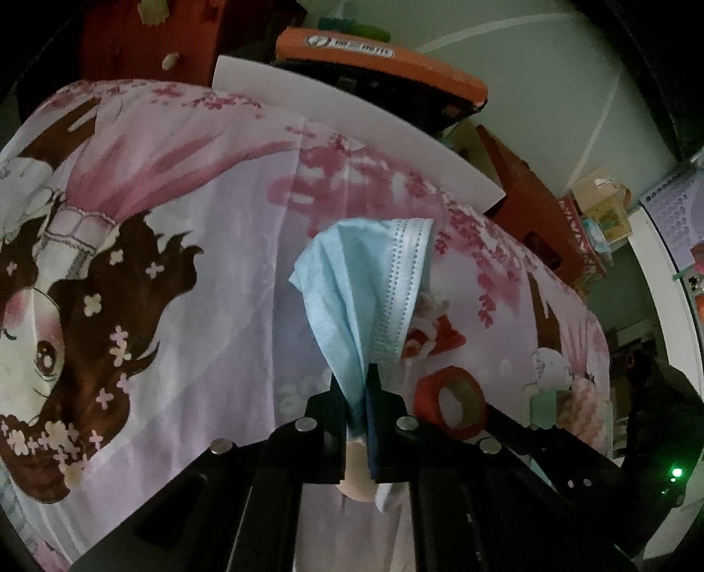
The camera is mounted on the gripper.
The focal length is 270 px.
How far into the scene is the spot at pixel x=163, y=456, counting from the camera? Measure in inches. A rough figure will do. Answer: Somewhere near 3 inches.
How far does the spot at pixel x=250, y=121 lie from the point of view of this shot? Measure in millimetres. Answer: Depth: 196 millimetres.
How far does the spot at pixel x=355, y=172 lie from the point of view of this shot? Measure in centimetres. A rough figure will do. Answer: 22 centimetres from the camera.
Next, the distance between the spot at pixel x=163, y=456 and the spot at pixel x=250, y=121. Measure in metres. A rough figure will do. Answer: 0.26 metres
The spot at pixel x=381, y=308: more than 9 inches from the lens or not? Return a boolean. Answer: false
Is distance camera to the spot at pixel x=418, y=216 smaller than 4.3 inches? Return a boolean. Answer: false
